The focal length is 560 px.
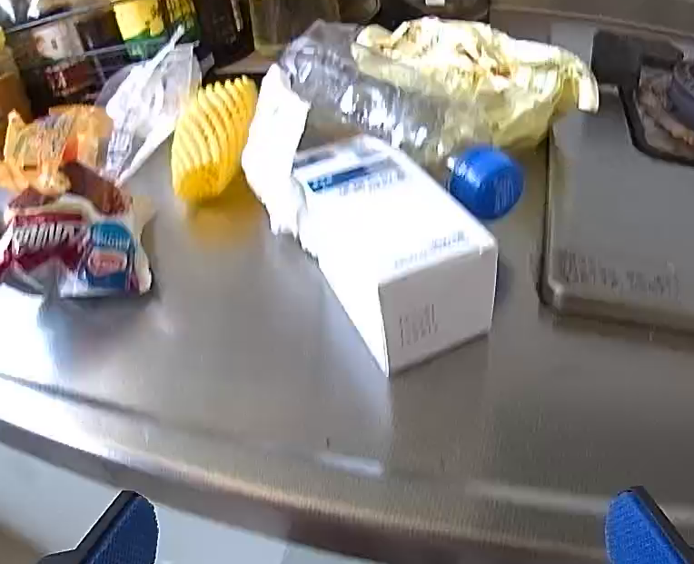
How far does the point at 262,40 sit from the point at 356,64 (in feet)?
0.502

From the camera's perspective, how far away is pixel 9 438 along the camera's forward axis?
0.215m

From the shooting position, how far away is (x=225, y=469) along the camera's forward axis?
178mm

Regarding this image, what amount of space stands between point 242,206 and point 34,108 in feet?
1.189

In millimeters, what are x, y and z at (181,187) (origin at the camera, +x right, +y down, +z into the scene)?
(-90, -52, 293)

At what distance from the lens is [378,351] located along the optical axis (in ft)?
0.650

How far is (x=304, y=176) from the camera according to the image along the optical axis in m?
0.223

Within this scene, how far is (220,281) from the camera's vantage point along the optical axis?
0.828 feet

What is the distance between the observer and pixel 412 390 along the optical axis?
19.4 centimetres

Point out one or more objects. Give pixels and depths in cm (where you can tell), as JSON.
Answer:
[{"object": "white box", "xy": [406, 254], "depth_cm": 17.7}, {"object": "crumpled yellow wrapper", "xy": [470, 77], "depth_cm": 30.6}, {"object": "clear bottle", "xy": [379, 109]}]

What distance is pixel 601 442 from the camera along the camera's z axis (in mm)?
168

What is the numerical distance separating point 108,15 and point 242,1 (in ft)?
0.434

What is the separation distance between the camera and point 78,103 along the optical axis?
48.4 centimetres

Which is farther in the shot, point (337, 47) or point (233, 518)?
point (337, 47)

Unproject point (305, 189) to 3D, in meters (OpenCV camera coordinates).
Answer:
(-0.016, -0.036, 0.217)

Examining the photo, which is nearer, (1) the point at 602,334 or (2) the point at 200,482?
(2) the point at 200,482

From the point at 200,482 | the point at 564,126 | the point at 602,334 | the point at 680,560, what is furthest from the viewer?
the point at 564,126

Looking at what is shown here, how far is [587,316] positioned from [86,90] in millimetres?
480
